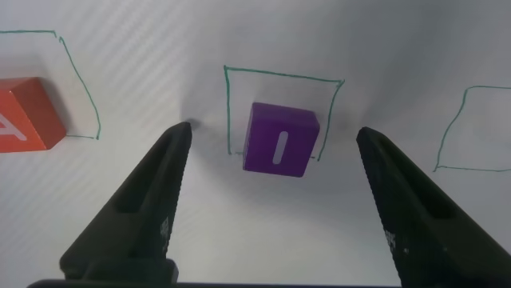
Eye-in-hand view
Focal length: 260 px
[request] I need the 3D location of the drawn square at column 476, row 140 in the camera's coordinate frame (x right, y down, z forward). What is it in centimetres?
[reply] (11.7, -0.3, 13.4)
